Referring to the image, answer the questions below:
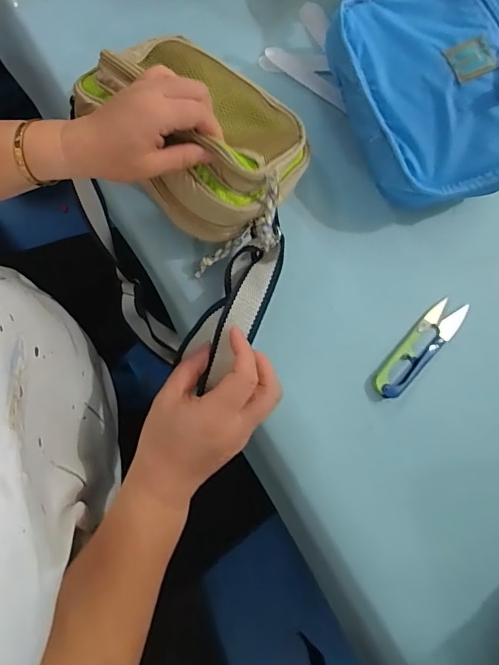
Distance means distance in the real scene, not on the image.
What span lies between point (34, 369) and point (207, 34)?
438 mm

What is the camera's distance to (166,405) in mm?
341

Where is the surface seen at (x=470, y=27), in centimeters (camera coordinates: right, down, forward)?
(19.6, -27.5, 34.3)

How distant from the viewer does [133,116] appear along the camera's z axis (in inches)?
10.10

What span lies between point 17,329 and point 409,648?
368 mm

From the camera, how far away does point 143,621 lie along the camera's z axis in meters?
0.356

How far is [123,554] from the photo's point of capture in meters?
0.349

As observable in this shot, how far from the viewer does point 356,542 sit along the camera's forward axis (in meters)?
0.404

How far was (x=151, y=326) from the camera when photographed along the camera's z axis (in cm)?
58.9

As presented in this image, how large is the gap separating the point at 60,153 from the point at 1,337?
5.67 inches

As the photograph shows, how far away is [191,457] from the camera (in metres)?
0.335

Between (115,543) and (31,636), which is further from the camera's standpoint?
(115,543)

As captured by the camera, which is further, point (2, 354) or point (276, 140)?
point (276, 140)

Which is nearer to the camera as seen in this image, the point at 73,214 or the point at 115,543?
the point at 115,543

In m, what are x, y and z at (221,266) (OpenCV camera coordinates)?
(-0.029, -0.067, 0.379)

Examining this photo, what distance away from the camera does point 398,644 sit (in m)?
0.409

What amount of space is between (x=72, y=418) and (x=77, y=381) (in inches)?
1.29

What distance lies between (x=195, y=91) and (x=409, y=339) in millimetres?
293

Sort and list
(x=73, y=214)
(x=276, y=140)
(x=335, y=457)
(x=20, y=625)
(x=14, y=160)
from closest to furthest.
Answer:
1. (x=20, y=625)
2. (x=14, y=160)
3. (x=276, y=140)
4. (x=335, y=457)
5. (x=73, y=214)

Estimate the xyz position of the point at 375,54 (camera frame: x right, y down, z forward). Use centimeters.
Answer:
(11.9, -26.4, 35.4)

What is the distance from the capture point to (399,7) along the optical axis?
0.356 metres

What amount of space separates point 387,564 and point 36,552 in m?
0.275

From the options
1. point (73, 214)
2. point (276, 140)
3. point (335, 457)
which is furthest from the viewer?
point (73, 214)
